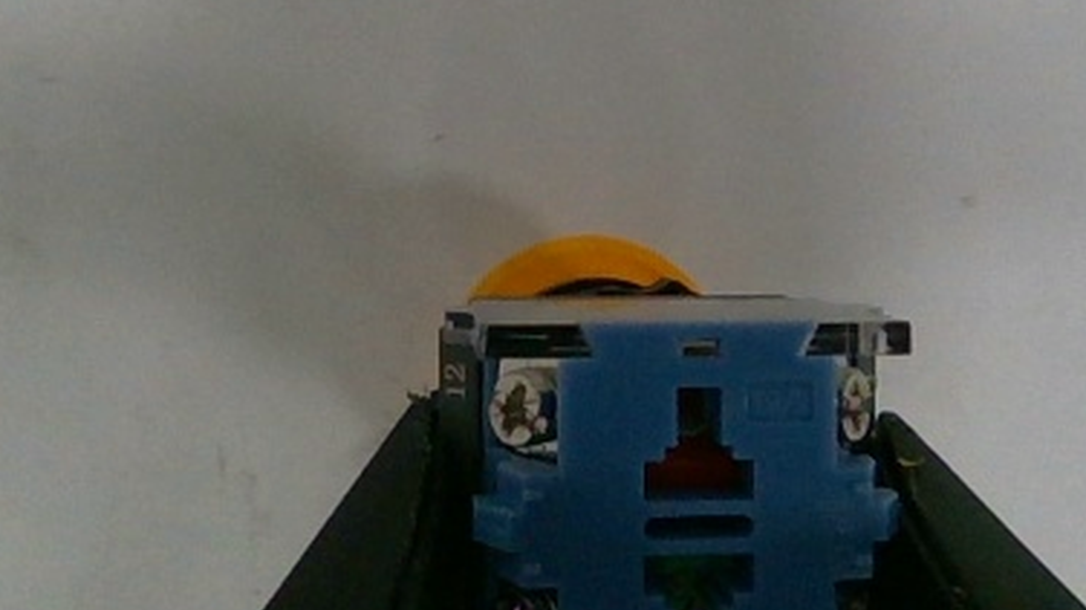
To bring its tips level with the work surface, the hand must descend 7.5 centimetres.
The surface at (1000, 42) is 0.0 centimetres above the work surface.
